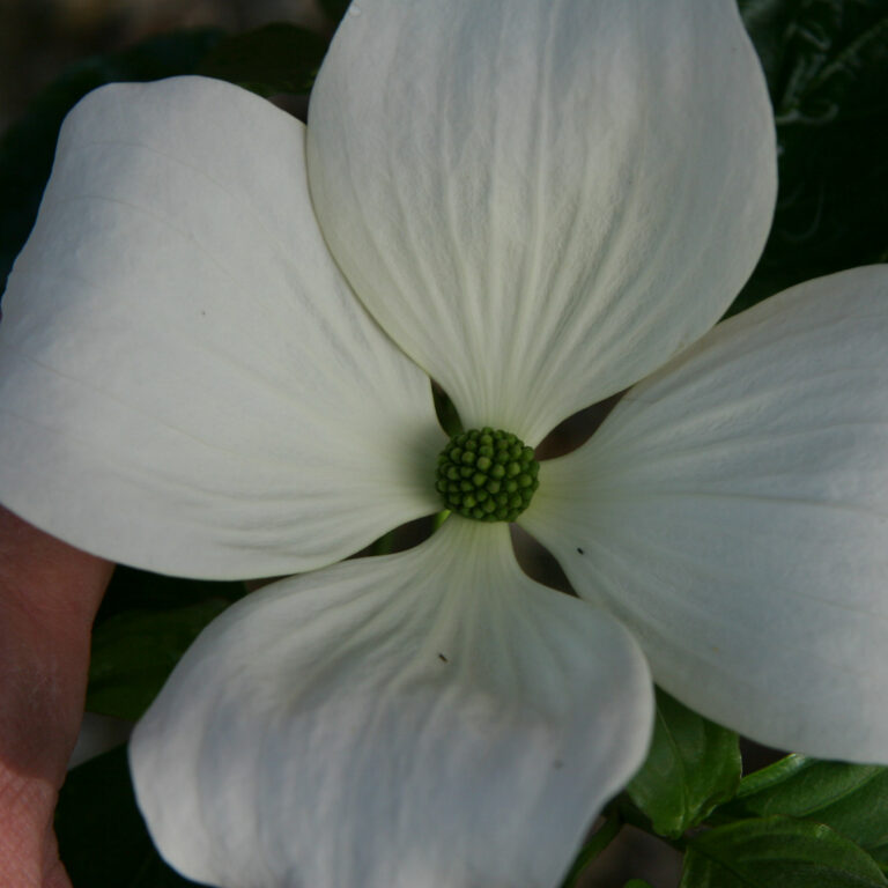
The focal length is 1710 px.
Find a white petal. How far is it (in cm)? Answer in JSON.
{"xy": [394, 726], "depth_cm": 15.9}
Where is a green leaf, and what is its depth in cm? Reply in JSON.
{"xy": [685, 769], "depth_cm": 17.7}
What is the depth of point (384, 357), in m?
0.195
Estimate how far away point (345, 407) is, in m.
0.192
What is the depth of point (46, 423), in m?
0.166
